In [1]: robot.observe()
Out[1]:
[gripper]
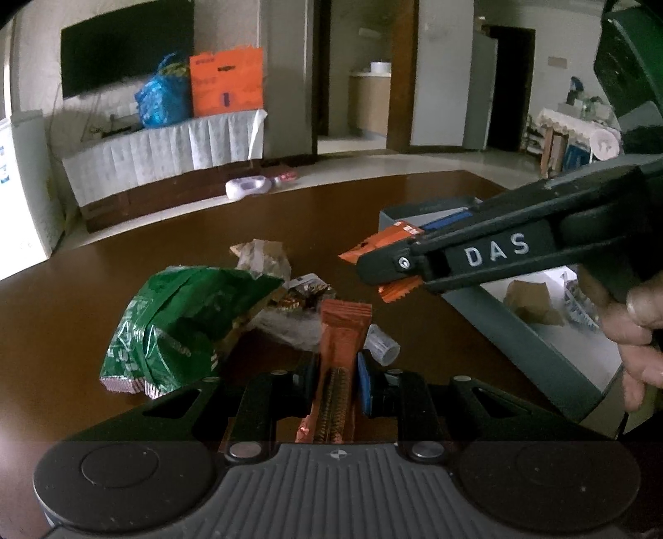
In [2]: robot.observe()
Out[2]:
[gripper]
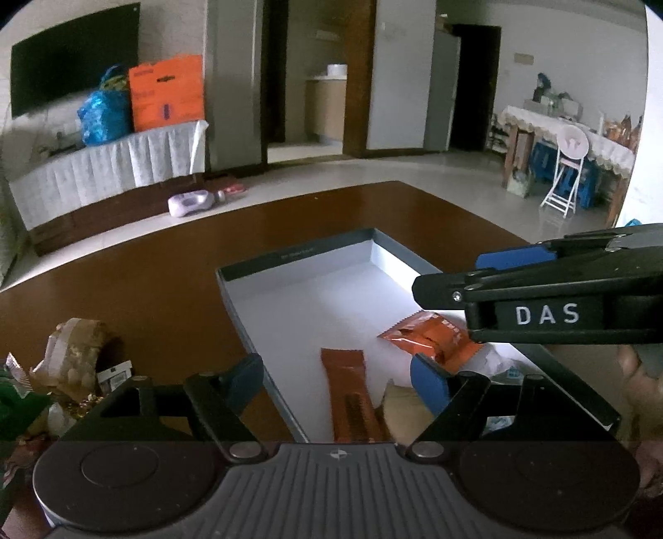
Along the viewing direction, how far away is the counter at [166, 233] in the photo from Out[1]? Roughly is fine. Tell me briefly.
39 cm, roughly.
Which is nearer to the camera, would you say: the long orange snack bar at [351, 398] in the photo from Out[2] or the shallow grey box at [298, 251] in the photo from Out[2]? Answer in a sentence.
The long orange snack bar is closest.
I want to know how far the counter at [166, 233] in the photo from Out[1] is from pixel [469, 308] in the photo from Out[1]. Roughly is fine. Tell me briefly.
40 cm
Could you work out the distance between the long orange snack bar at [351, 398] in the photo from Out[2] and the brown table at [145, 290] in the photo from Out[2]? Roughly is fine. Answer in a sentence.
That's roughly 24 cm.
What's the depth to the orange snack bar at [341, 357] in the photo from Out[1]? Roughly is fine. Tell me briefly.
Looks like 14 cm.
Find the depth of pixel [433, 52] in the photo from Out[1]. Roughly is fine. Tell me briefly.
Looks like 219 cm.
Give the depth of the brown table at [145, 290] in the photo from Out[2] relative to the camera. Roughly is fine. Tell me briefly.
About 28 cm.
